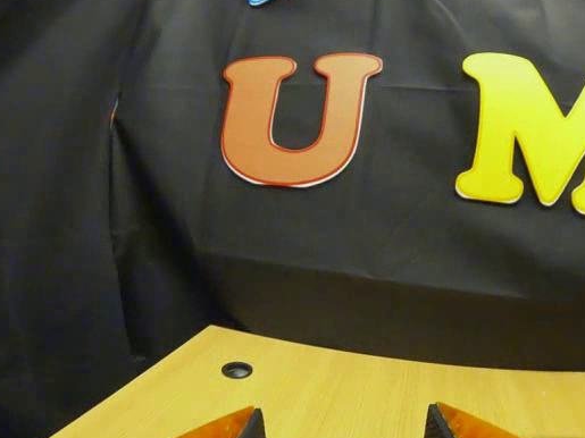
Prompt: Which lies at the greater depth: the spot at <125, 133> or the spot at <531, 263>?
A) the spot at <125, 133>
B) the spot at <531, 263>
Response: A

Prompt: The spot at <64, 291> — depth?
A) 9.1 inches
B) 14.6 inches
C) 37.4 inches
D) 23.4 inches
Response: D

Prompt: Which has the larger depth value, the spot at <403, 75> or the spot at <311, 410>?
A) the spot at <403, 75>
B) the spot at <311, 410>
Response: A

